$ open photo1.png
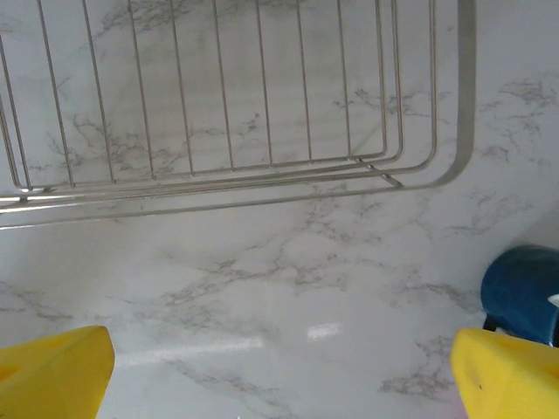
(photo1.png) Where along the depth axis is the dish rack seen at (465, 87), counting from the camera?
17.9 cm
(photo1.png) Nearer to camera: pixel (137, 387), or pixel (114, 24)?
Pixel (114, 24)
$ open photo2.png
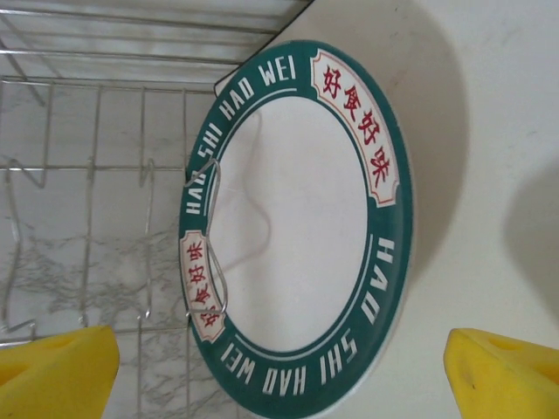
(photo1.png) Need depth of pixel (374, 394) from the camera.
32.1 cm
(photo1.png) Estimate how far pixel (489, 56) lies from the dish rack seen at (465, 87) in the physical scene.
14.3 cm
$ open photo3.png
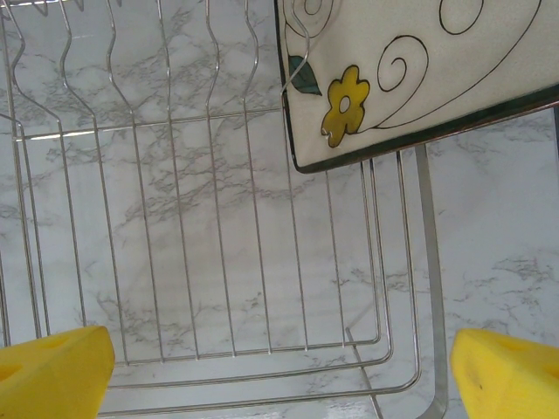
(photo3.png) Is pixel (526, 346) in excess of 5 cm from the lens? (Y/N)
Y
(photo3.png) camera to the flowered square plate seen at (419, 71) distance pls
15.8 cm
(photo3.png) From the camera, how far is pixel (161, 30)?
29.8 cm
